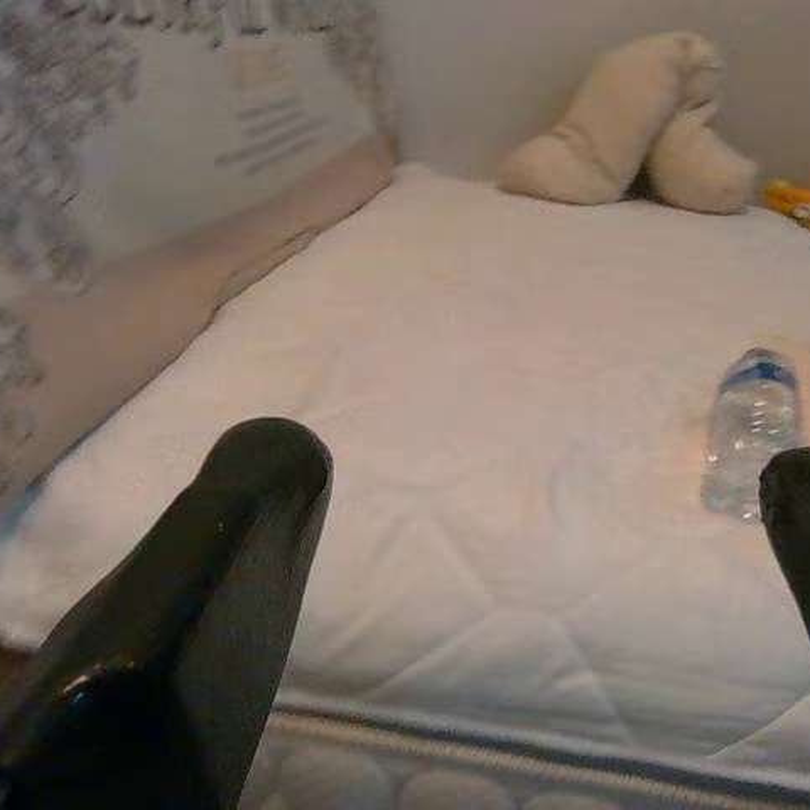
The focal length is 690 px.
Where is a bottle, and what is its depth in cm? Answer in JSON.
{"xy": [751, 429], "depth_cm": 50.6}
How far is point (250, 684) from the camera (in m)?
0.076
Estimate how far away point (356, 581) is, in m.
0.392
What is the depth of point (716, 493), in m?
0.476
